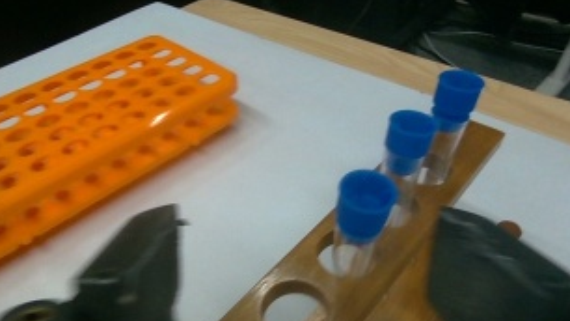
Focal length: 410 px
Do you know how wide the blue-capped test tube seen at x=367, y=189 is?
about 1.3 centimeters

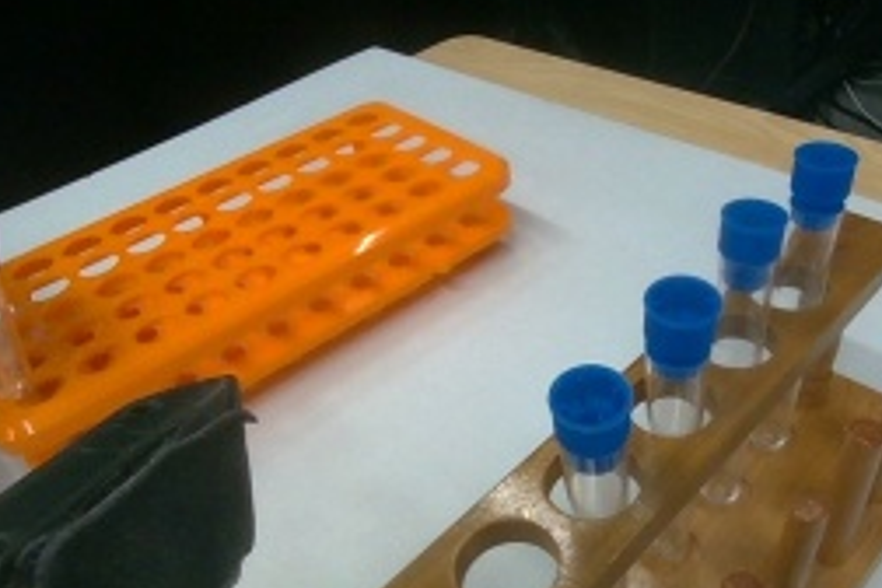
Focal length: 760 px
Do you know how wide the blue cap seen at x=684, y=302 is?
about 1.4 centimeters

